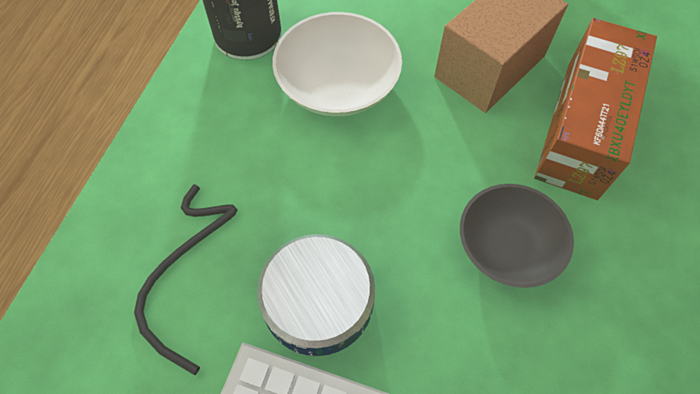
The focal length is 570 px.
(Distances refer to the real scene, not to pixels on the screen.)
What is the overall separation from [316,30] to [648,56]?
0.290 metres

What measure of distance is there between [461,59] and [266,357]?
0.294 meters

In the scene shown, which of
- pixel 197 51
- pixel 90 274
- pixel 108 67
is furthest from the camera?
pixel 108 67

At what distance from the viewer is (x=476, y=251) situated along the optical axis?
1.465 ft

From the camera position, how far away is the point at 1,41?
144.6 cm

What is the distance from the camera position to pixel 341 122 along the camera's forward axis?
1.680 ft

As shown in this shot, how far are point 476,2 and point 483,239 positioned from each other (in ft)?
0.670

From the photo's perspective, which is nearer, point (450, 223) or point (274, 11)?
point (450, 223)

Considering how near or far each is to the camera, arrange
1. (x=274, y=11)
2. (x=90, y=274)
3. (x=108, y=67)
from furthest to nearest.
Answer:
(x=108, y=67), (x=274, y=11), (x=90, y=274)

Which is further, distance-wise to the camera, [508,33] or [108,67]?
[108,67]

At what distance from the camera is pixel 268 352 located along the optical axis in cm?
40.4

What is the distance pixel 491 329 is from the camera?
0.426 meters

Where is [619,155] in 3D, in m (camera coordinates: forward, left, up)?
(0.423, -0.202, 0.031)

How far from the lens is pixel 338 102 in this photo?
0.517 metres

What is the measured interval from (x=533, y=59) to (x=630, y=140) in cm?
13.1

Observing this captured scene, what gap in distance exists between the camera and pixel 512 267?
44.4 centimetres

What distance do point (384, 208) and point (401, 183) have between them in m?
0.028

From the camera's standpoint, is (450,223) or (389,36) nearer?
(450,223)

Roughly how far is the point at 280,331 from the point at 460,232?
6.09 inches

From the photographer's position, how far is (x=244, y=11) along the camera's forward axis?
0.487 meters

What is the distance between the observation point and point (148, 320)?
42.8 centimetres

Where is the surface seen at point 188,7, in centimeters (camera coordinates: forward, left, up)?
(150.2, 42.8, 50.3)

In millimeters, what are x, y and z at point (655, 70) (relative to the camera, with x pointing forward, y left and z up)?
(541, -292, 121)
